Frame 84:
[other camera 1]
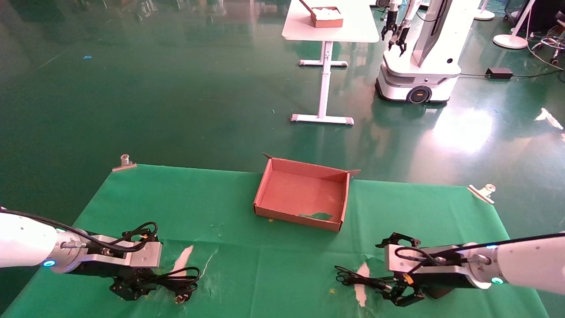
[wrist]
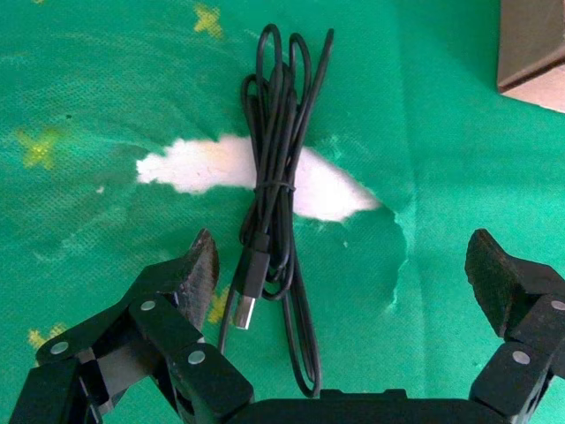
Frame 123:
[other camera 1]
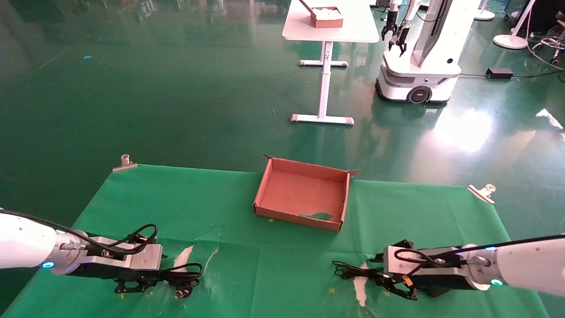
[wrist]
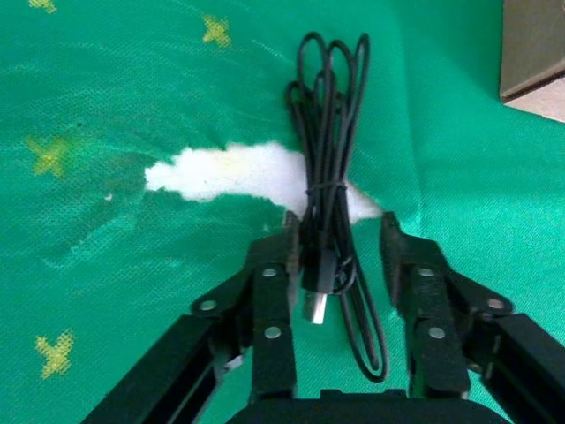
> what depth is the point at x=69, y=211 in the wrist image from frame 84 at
0.245 m.
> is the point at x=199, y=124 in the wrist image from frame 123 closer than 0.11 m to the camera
No.
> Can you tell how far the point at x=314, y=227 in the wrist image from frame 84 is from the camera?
0.275 m.
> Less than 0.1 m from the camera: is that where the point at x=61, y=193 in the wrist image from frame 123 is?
No.
